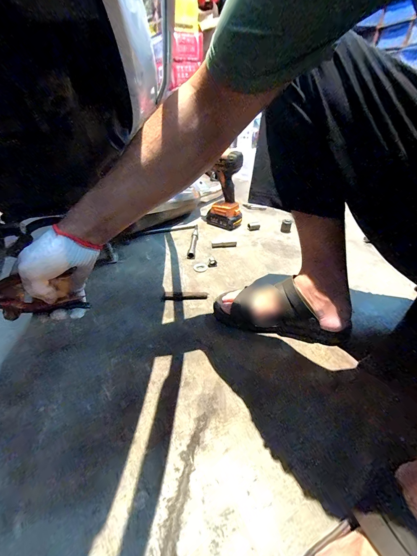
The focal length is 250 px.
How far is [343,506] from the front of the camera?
297mm

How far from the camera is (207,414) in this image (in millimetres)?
378

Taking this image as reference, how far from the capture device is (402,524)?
8.91 inches

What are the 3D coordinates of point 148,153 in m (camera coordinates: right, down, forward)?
(-0.073, -0.152, 0.290)

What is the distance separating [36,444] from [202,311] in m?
0.338

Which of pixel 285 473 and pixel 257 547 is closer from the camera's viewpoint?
pixel 257 547

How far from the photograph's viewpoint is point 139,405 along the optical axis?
1.263ft

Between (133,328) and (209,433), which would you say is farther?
(133,328)

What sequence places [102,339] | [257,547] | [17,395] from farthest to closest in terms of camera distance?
1. [102,339]
2. [17,395]
3. [257,547]

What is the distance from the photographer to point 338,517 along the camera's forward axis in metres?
0.291

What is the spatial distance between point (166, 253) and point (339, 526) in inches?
24.68

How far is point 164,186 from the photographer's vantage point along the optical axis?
1.049 feet

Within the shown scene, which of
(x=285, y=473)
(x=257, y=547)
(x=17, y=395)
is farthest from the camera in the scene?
(x=17, y=395)

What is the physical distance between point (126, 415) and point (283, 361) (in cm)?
27.9

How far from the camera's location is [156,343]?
0.471 meters

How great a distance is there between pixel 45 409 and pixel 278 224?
790 mm

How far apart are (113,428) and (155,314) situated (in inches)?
8.76

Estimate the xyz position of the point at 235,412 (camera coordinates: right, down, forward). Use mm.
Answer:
(39, 199, 380)

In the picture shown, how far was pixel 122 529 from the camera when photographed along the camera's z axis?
0.280 metres

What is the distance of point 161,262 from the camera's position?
0.705 metres

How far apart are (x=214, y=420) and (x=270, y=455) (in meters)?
0.083

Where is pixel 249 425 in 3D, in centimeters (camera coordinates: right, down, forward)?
(5.7, 21.0, 36.5)

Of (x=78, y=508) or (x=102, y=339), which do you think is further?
(x=102, y=339)
